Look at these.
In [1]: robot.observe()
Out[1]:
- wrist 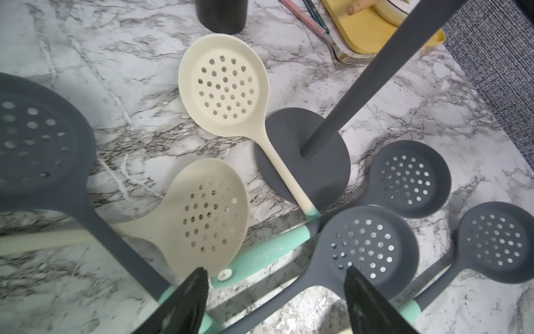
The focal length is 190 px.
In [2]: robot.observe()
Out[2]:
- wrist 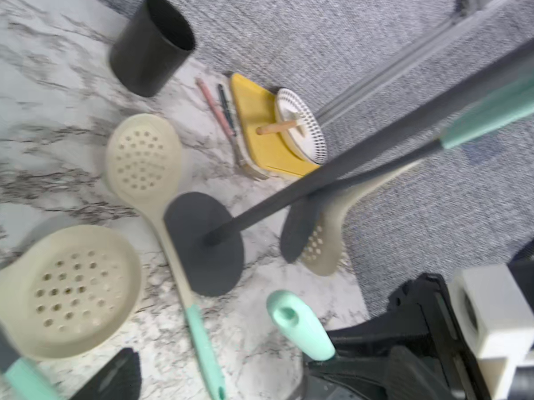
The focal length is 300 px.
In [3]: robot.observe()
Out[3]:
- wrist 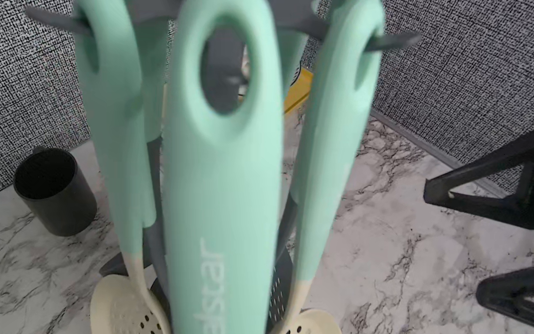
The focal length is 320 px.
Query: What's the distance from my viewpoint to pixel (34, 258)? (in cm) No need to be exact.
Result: 39
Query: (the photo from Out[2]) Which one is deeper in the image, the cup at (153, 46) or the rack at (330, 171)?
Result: cup
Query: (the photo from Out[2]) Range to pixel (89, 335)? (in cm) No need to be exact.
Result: 23
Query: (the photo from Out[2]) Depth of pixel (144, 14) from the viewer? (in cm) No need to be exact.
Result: 34
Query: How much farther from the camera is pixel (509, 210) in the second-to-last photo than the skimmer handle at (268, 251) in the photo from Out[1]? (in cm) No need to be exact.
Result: 45
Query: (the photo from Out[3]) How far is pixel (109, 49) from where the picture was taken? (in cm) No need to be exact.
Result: 7
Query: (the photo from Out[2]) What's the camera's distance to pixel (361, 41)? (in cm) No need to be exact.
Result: 69
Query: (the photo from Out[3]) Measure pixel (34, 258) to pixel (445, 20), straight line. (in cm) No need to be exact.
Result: 71
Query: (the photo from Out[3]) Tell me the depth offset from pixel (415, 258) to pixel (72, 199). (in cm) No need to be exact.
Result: -13
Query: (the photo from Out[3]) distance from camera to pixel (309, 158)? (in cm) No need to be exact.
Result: 9
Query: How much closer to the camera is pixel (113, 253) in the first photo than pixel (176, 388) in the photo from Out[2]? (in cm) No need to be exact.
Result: 15
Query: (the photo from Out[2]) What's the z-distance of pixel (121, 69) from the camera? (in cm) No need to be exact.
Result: 38
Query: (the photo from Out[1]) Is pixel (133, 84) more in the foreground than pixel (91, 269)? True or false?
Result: False
